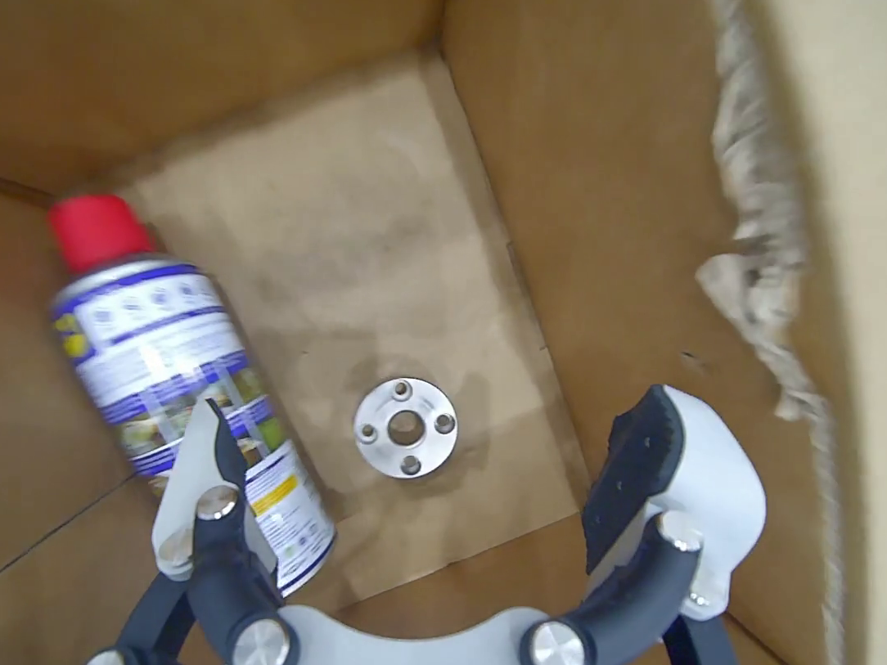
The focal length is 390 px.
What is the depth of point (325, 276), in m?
0.213
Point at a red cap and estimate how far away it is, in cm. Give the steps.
Location: (92, 230)
Edges: (56, 242), (138, 217)
Size in pixels = √((138 - 56)² + (242 - 217)²) = 86 px
Real size ≈ 3.3 cm
Depth = focal length · real size / size in pixels = 390 · 3.3 / 86 = 15.0 cm
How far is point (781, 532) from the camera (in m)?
0.112
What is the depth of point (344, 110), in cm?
19.8
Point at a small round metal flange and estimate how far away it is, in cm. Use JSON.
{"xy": [407, 429], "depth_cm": 21.9}
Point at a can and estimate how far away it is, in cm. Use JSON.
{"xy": [186, 372], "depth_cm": 15.8}
